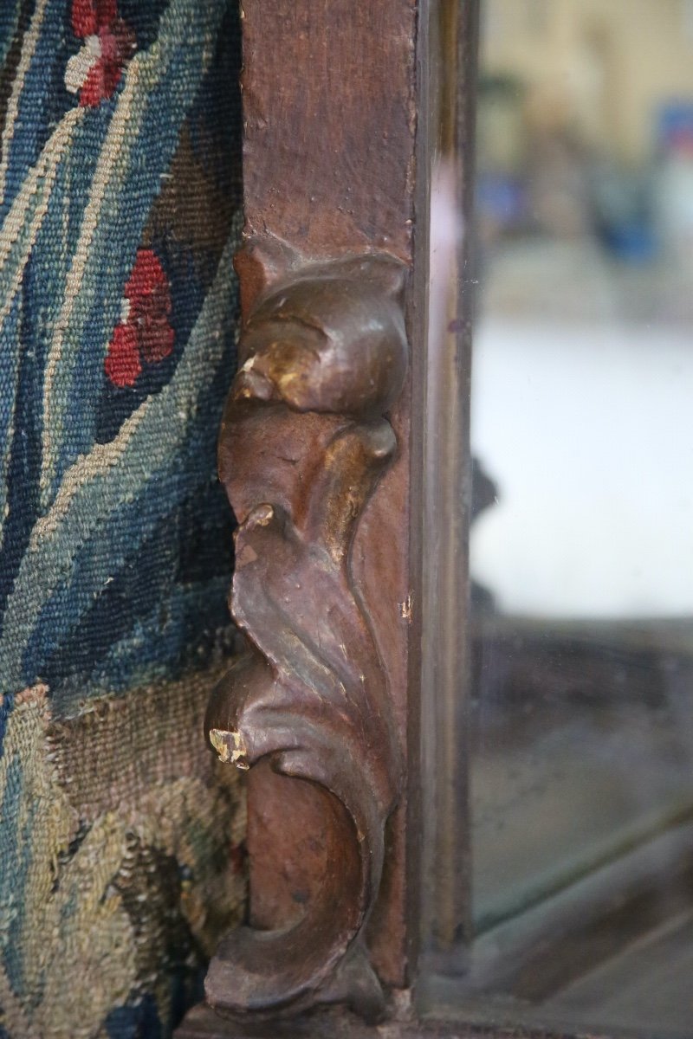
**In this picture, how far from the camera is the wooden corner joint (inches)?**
19.7 inches.

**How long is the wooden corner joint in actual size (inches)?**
7.9 inches.

